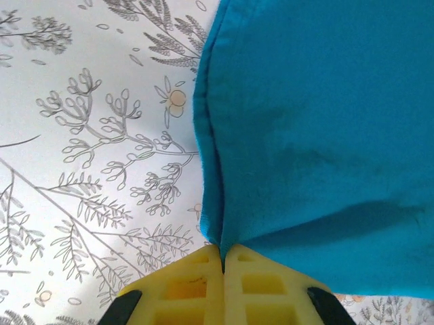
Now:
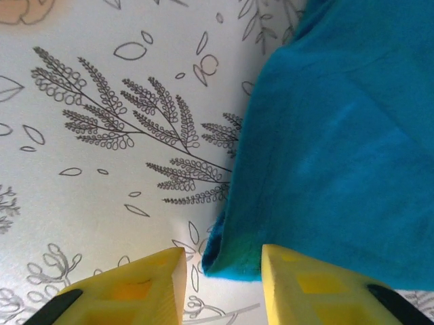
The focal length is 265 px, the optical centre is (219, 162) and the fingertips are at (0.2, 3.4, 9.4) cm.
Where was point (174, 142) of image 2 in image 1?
[159, 24]
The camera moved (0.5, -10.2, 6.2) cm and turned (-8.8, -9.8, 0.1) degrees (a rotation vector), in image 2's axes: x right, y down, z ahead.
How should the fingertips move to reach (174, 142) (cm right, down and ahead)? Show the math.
Same point in image 1: (159, 24)
Lens distortion: small
Corrected for the turn = (159, 24) rotated by (8.8, 9.8, -0.1) degrees = (202, -28)
Disparity in y = -28 - 142 = -170 px
Pixels from centre = -28 - 162 = -190 px
Depth = (focal length · move down - pixels from centre · move ahead) / disparity = (265 · (-10.2) - (-190) · 6.2) / (-170) = (-2703 - (-1178)) / (-170) = -1525 / (-170) = 9.0 cm
Right of the camera = (x - centre x) · depth / focal length = (174 - 219) · 9.0 / 265 = -1.5 cm
Down from the camera = (y - centre y) · depth / focal length = (142 - 162) · 9.0 / 265 = -0.7 cm
Offset = (right, down, depth) - fingertips = (-1.5, -0.7, 9.0) - (0.2, 3.4, 9.4) = (-1.7, -4.1, -0.4) cm
Between the fingers? no
